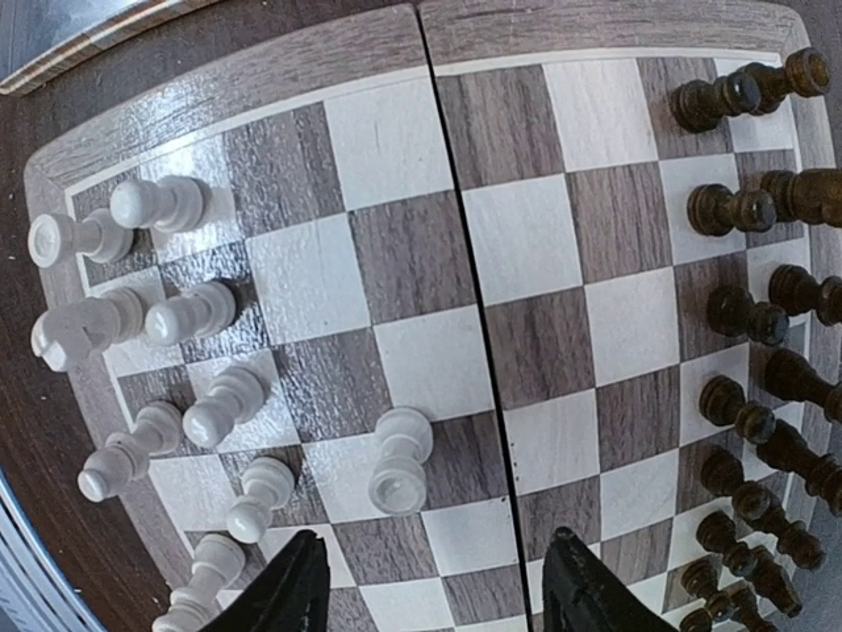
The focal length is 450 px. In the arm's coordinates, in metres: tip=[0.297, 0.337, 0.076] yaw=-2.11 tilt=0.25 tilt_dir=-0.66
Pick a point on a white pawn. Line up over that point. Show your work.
White pawn: at (119, 464)
Where the gripper would land: (430, 476)
Gap right in the picture ~ -0.082 m
Gap up in the picture ~ 0.016 m
Picture right, in the arm's axes = (cos(yaw), sin(yaw)) = (cos(-2.11), sin(-2.11)) = (-0.513, -0.858)
Picture up, in the arm's axes = (-sin(yaw), cos(yaw)) = (0.858, -0.513)
Move = gap right * picture right + gap up * picture up = -0.082 * (-0.513, -0.858) + 0.016 * (0.858, -0.513) = (0.056, 0.062) m
Goal = tip + move = (0.297, 0.337) + (0.056, 0.062) = (0.353, 0.399) m
Length of the move = sqrt(0.056**2 + 0.062**2) = 0.084 m
Lined up before the move (within 0.02 m)? 0.084 >= 0.02, so no
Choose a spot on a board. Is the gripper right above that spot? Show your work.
Board: at (454, 237)
Where the gripper would land: (430, 476)
Gap right in the picture ~ 0.006 m
Gap up in the picture ~ 0.069 m
Picture right, in the arm's axes = (cos(yaw), sin(yaw)) = (cos(-2.11), sin(-2.11)) = (-0.513, -0.858)
Picture up, in the arm's axes = (-sin(yaw), cos(yaw)) = (0.858, -0.513)
Move = gap right * picture right + gap up * picture up = 0.006 * (-0.513, -0.858) + 0.069 * (0.858, -0.513) = (0.056, -0.041) m
Goal = tip + move = (0.297, 0.337) + (0.056, -0.041) = (0.353, 0.296) m
Length of the move = sqrt(0.056**2 + (-0.041)**2) = 0.069 m
Lined up (within 0.02 m)? 0.069 >= 0.02, so no
